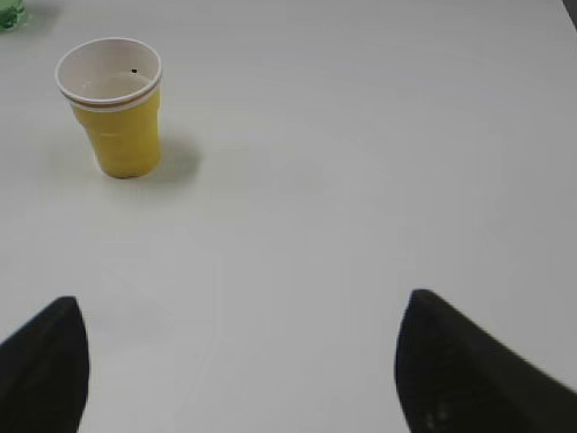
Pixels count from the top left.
What's the cup's width? (in cm) Format: JSON -> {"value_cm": 5.6}
How long would the cup be if I held it up to a ruler? (in cm) Format: JSON -> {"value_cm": 9.5}
What is the depth value of the cup? (in cm) Format: JSON -> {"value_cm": 41.0}
